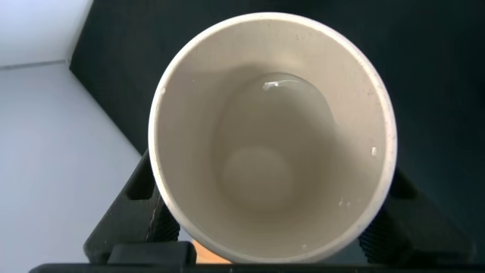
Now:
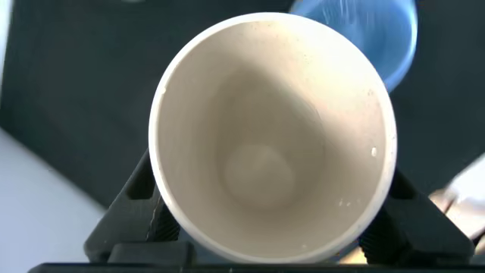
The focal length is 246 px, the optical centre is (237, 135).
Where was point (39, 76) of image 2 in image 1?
[131, 30]
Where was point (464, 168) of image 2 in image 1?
out of view
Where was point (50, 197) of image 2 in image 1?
[117, 156]
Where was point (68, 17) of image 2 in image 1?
out of view
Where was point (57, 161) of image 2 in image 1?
[129, 121]
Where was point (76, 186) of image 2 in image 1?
[143, 151]
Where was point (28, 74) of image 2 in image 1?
[119, 24]
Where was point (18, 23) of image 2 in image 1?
out of view
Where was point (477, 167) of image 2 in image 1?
out of view
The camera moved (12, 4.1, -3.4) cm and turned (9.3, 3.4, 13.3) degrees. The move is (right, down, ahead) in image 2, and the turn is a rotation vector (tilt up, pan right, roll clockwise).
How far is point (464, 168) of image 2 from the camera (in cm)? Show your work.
In image 1: out of view, so can't triangulate
Depth by eye ≈ 24.2 cm
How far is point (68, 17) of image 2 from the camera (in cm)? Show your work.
In image 1: out of view, so can't triangulate
Depth by eye ≈ 32.9 cm
